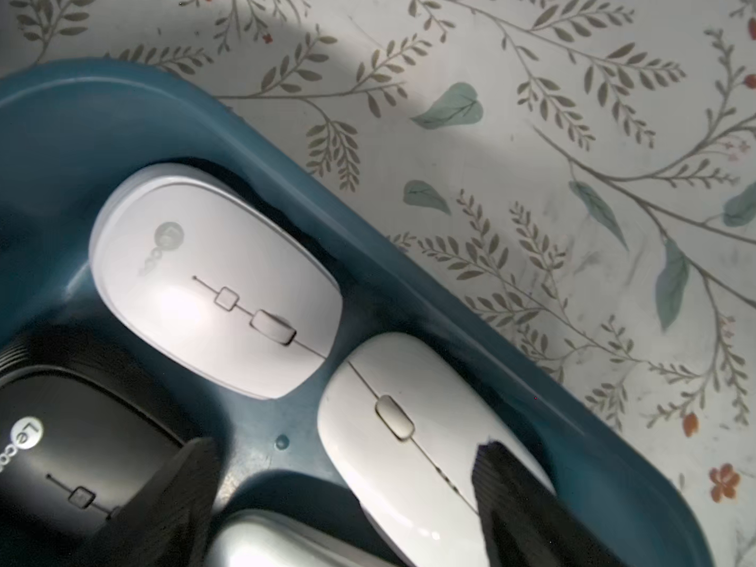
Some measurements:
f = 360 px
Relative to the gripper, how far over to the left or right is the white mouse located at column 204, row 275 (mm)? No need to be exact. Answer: Close to 48 mm to the left.
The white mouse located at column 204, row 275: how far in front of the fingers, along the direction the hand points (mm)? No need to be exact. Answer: Approx. 38 mm.
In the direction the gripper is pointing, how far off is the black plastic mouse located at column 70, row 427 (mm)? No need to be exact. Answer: Roughly 17 mm.
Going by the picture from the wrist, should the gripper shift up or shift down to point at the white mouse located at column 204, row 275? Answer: I'd say up.
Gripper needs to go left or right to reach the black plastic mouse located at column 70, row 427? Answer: Left, judging by the image.
